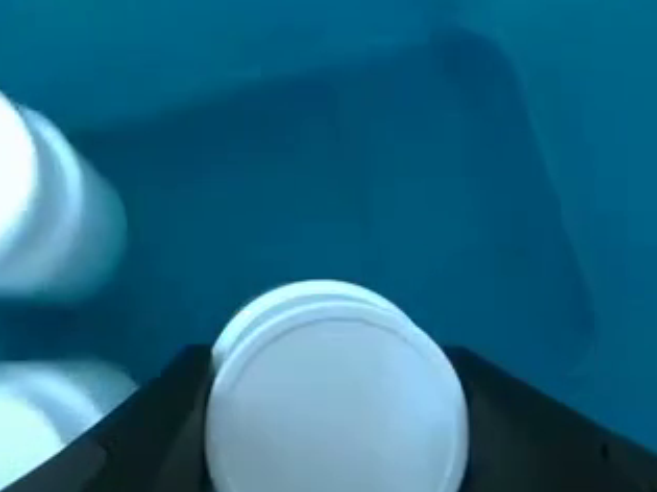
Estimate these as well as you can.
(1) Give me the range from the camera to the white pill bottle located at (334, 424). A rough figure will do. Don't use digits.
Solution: ten centimetres
